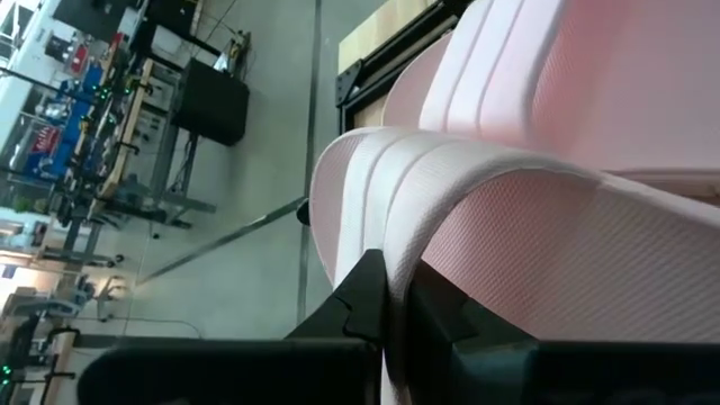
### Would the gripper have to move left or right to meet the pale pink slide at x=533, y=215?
Right.

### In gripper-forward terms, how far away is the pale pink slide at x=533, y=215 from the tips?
27 millimetres.

